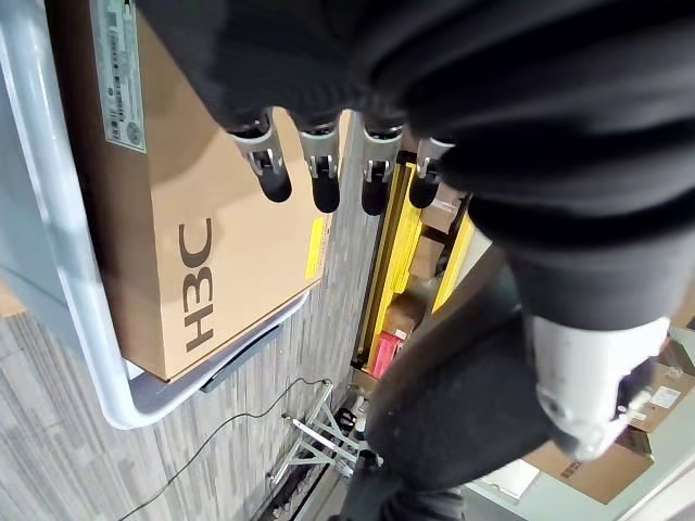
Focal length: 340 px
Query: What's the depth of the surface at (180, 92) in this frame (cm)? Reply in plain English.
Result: The z-distance from the camera to the surface at (180, 92) is 24.5 centimeters.
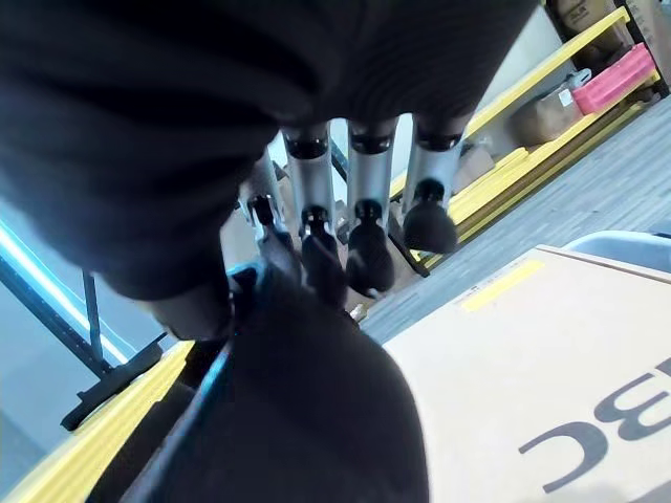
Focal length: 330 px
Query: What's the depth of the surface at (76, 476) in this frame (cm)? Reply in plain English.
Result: The z-distance from the camera to the surface at (76, 476) is 37.4 centimeters.
